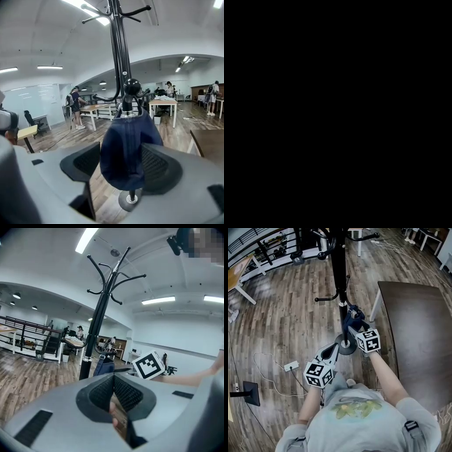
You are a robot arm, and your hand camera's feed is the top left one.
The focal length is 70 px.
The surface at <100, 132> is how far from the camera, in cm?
about 219.7 cm
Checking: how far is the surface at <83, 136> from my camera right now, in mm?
about 2093 mm
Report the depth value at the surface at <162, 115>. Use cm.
about 249.5 cm
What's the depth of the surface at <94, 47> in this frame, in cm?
about 240.1 cm
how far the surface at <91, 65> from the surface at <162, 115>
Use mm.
about 4040 mm
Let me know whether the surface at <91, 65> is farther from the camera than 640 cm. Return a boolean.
false
